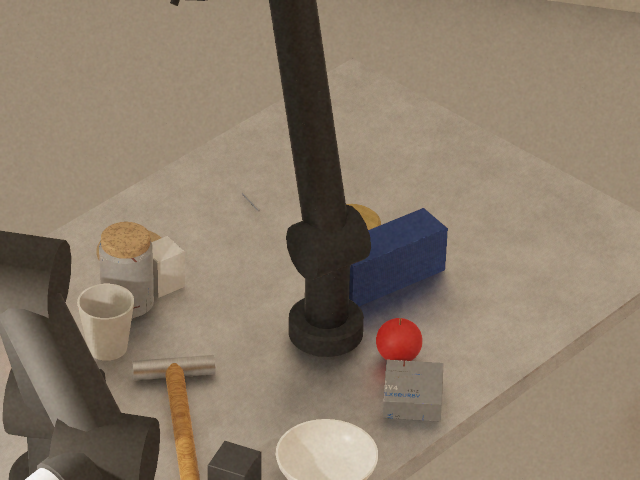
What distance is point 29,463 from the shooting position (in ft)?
10.621

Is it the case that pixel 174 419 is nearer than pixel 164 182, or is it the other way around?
pixel 174 419

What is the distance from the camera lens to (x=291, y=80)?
3326 mm

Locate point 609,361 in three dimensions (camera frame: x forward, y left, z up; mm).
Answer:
(4852, -546, -229)

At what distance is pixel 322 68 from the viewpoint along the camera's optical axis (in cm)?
333.2

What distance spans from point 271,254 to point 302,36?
1.578 ft

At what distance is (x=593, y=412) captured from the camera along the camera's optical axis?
4.736 m

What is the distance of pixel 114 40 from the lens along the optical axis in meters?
5.683

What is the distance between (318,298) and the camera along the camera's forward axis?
3.471m

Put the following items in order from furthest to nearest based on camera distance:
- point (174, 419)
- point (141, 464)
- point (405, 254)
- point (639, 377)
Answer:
point (639, 377) → point (405, 254) → point (174, 419) → point (141, 464)

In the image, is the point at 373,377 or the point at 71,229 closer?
the point at 373,377

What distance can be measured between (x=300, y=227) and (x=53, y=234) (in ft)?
1.541

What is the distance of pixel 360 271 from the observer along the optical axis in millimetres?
3556

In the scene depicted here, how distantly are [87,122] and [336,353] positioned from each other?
203.8 cm

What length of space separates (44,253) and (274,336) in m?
0.718

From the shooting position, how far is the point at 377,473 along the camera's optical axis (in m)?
3.326

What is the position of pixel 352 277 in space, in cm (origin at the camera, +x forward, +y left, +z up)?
(355.6, -4.5, -5.2)
